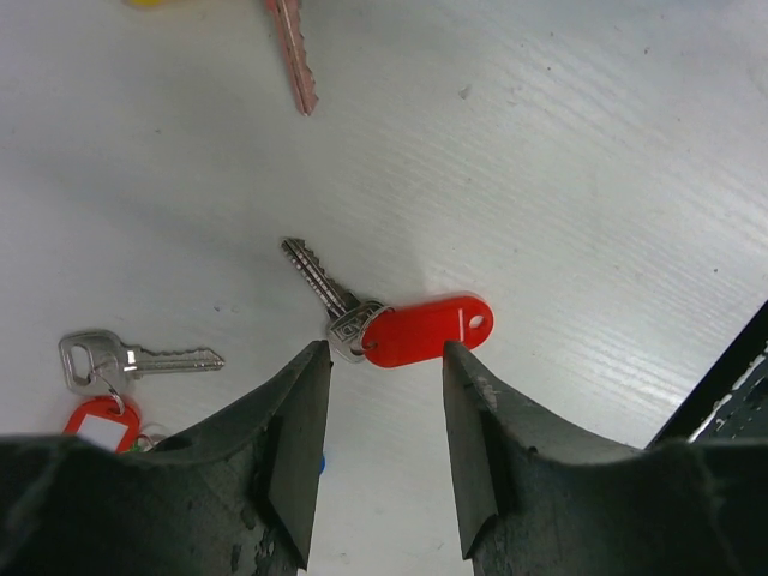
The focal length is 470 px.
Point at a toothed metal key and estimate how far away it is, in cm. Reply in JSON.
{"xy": [108, 365], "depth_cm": 15.9}
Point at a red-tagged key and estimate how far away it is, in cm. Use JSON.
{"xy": [409, 335], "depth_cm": 16.6}
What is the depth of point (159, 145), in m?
0.137
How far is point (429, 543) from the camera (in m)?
0.215
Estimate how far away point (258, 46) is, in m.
0.131
